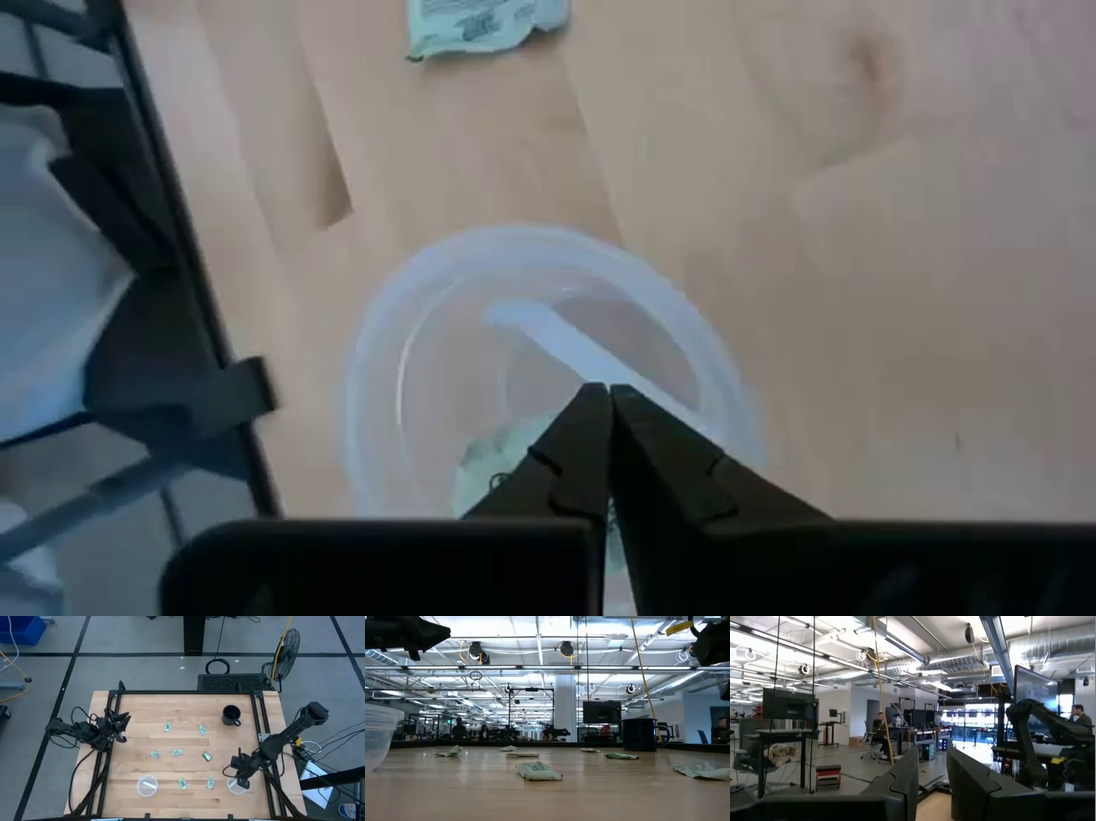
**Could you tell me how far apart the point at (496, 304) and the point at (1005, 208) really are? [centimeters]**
about 13.5 centimetres

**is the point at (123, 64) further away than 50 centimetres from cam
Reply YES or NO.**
NO

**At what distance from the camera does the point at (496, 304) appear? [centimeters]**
about 18.0 centimetres

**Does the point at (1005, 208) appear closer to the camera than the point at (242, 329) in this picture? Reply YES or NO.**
YES

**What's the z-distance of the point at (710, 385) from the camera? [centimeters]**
about 15.4 centimetres

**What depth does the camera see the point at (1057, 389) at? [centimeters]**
about 12.6 centimetres

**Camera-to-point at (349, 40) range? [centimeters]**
about 19.7 centimetres

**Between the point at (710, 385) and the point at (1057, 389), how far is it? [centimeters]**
about 7.7 centimetres

